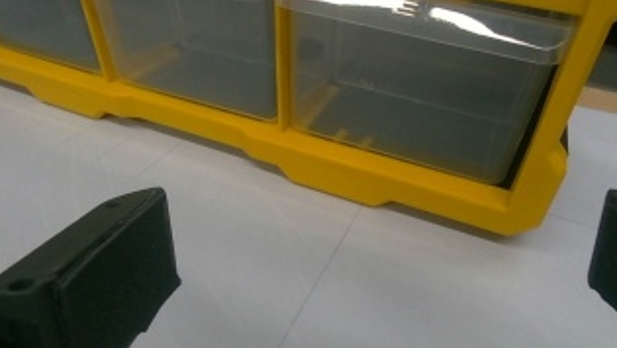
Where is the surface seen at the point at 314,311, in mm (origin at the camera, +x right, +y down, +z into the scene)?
(3, 57, 172)

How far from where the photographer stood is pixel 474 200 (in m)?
0.189

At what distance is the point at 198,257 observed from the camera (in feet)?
0.643

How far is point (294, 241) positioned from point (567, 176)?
0.170 m

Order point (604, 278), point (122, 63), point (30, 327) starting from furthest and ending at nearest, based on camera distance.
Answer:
point (122, 63), point (604, 278), point (30, 327)

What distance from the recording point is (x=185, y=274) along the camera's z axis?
0.188 m

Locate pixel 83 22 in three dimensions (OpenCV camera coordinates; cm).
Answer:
(-12.7, -8.6, 25.7)

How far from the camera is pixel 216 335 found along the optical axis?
16.5 centimetres

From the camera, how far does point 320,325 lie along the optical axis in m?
0.168

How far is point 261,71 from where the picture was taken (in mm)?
219

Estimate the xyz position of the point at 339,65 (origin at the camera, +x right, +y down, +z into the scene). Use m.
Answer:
(0.015, -0.049, 0.196)

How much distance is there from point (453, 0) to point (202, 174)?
15.6 cm

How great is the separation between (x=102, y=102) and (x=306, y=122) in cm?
13.5

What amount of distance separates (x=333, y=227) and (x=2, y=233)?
0.502 feet

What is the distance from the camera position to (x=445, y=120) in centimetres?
18.8

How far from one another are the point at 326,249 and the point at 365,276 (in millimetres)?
24

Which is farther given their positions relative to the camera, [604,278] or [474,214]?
[474,214]

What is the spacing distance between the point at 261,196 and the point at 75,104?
0.481 feet

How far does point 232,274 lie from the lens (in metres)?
0.188

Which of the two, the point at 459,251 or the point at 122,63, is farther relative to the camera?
the point at 122,63

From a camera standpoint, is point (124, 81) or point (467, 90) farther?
point (124, 81)

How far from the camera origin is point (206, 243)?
20.2cm

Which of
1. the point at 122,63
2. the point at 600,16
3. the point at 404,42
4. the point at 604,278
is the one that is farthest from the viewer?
the point at 122,63
